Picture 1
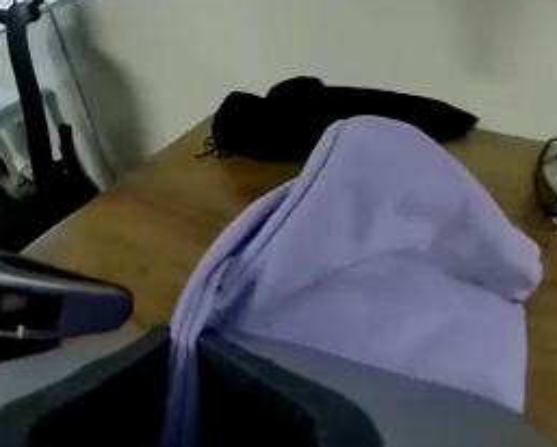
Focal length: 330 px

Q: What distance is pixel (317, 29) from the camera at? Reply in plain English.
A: 420 mm from the camera.
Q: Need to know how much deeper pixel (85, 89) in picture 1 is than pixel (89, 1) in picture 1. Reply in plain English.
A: Pixel (85, 89) in picture 1 is farther by 226 mm.
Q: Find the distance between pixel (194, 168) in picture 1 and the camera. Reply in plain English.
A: Depth: 405 mm.
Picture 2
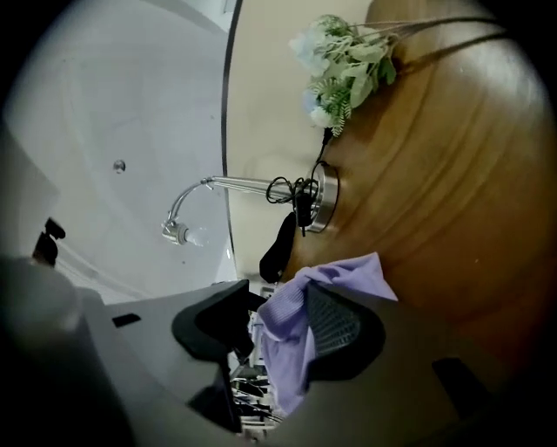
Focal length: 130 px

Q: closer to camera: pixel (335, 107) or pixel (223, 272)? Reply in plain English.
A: The nearer one is pixel (335, 107).
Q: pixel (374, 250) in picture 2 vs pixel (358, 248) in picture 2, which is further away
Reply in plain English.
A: That's pixel (358, 248) in picture 2.
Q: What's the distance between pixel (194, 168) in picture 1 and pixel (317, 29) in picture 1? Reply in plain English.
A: Around 263 mm.
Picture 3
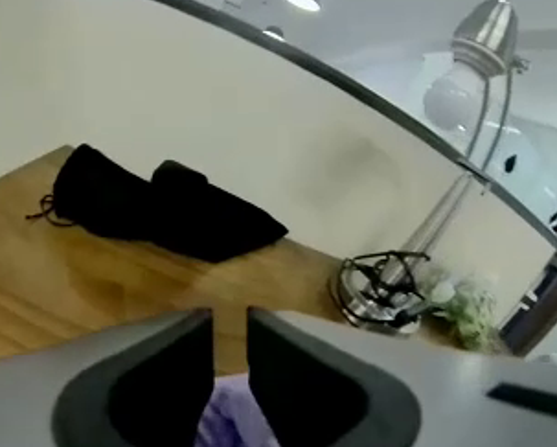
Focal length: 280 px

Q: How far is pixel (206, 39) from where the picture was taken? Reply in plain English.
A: About 316 mm from the camera.
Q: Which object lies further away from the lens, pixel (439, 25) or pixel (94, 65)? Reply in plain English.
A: Pixel (439, 25) is further away.
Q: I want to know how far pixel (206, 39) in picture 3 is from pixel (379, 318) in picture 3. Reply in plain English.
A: I'd say 439 mm.
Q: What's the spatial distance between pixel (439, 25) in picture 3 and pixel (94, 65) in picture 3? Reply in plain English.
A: Roughly 3022 mm in a straight line.
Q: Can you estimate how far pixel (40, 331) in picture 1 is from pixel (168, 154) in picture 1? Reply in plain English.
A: ~340 mm
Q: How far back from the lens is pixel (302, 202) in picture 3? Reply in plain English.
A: About 455 mm.
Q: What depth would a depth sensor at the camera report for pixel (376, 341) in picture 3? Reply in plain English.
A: 83 mm, roughly.
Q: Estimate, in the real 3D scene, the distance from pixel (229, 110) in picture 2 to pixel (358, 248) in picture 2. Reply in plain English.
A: 371 mm or so.
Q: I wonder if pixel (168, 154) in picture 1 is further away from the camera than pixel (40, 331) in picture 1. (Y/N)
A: Y
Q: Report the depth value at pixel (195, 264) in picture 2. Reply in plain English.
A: Roughly 3819 mm from the viewpoint.
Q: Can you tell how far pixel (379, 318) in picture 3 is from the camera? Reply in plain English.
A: The depth is 360 mm.
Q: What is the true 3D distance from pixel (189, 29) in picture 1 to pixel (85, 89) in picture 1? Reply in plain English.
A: I'd say 501 mm.
